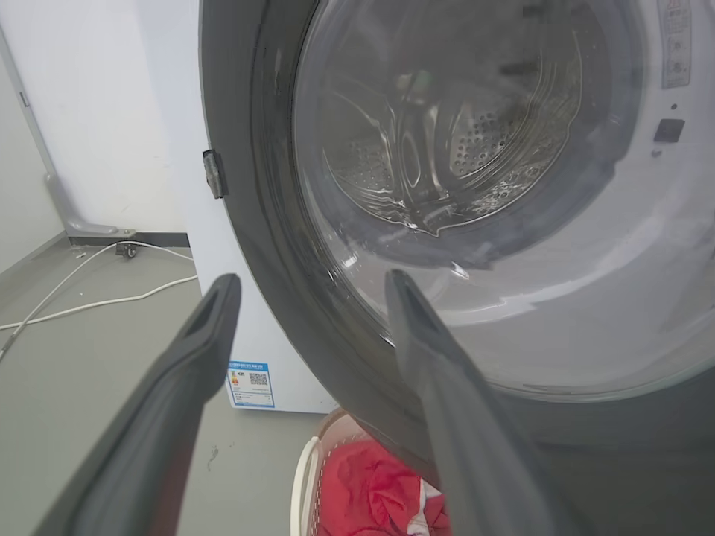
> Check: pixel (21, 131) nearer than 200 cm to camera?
Yes
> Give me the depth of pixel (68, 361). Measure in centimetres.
73 cm
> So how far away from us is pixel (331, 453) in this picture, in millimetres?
460 mm
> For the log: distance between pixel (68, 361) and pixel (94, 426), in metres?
0.22 m
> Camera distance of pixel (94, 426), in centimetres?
60 cm
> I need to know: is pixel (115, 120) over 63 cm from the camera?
Yes
